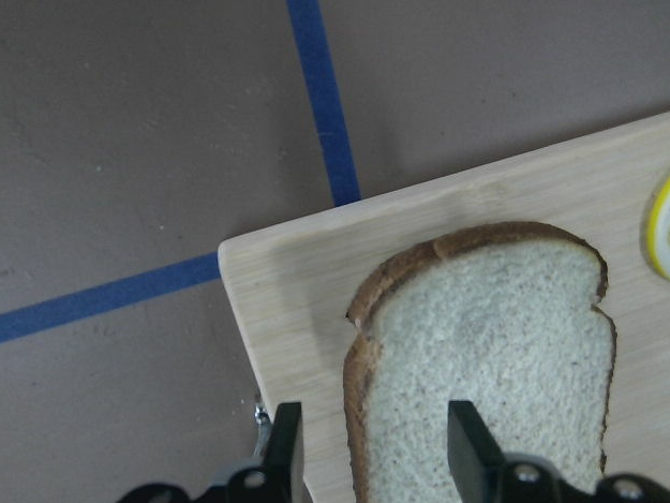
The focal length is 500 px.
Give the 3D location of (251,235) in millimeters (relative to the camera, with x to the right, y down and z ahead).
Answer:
(-28, -5, 169)

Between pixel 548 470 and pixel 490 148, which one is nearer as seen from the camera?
pixel 548 470

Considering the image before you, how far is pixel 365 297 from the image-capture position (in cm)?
16.8

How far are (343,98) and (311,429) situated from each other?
0.121 meters

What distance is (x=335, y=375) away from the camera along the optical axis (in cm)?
18.3

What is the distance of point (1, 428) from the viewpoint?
0.586 ft

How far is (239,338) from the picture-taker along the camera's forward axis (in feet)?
0.611

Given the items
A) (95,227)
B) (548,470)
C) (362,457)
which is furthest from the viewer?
(362,457)

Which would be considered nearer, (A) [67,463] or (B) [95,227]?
(B) [95,227]

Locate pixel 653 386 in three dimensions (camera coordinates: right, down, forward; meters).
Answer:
(0.141, 0.060, 0.220)

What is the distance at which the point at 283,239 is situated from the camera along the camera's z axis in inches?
6.41

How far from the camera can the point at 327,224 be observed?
0.164 metres

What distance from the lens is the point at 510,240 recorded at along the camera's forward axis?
0.163 meters

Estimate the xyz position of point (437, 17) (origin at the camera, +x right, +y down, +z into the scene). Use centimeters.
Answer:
(3.4, -7.6, 16.2)

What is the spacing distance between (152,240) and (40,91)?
0.055 m

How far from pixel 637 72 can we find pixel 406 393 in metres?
0.145

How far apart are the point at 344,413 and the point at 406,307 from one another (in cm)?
5.4

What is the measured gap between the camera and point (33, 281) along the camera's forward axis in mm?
164

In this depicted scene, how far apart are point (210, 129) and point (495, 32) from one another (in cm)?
10.0

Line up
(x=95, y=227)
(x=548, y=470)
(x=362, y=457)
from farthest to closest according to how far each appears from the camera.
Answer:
1. (x=362, y=457)
2. (x=95, y=227)
3. (x=548, y=470)

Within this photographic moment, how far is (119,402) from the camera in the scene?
18.5cm

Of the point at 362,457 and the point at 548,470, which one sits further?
the point at 362,457

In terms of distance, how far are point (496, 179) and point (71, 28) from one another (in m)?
0.140
